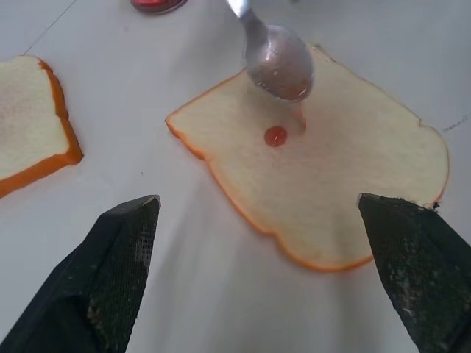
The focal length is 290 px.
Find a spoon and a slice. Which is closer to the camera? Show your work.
Spoon: pixel (280, 68), depth ≈ 12.6 cm
Slice: pixel (363, 143), depth ≈ 15.7 cm
Comparison: 12.6 < 15.7
Answer: spoon
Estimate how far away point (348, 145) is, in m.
0.158
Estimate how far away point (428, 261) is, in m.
0.066
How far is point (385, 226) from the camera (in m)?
0.086
